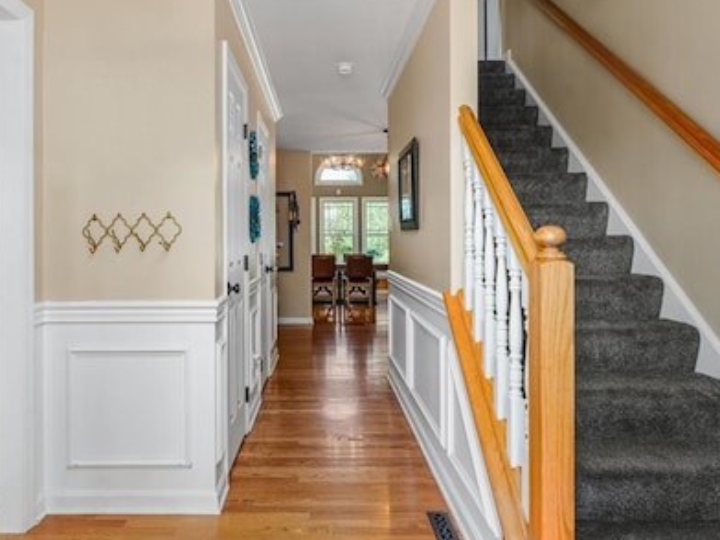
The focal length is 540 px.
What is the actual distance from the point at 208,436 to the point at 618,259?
2122 mm

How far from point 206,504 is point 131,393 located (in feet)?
1.93

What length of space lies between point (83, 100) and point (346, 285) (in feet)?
19.5

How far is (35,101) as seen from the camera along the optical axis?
2.15 meters

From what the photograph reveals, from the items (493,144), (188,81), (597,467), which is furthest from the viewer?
(493,144)

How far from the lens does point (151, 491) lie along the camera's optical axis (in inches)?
94.0

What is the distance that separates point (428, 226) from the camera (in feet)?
9.55

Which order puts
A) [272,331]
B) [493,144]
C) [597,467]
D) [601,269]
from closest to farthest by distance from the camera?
1. [597,467]
2. [601,269]
3. [493,144]
4. [272,331]

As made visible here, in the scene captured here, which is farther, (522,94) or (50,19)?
(522,94)

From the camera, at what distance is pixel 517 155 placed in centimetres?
344

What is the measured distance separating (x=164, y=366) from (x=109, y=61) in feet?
4.51

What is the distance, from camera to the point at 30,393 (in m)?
2.18

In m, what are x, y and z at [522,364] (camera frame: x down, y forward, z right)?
(0.31, 1.86, 0.53)

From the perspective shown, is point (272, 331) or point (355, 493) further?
point (272, 331)

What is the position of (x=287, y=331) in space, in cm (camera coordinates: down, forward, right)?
(79, 700, -97)

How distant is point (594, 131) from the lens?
3121mm

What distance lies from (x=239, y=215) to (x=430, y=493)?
5.85 ft

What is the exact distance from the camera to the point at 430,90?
2824mm

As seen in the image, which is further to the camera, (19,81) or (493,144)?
(493,144)

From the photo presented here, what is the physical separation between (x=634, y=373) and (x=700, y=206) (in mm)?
744

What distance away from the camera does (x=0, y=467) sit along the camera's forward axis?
7.06ft

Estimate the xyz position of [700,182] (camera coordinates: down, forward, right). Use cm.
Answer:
(-37, 233, 140)

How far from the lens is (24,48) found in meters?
2.06
